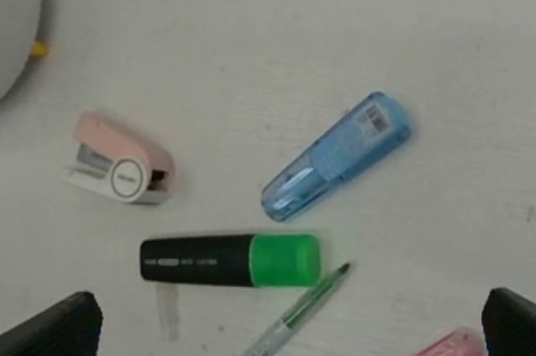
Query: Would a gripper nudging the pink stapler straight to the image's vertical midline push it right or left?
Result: Right.
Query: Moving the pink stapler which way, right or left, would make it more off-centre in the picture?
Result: Left.
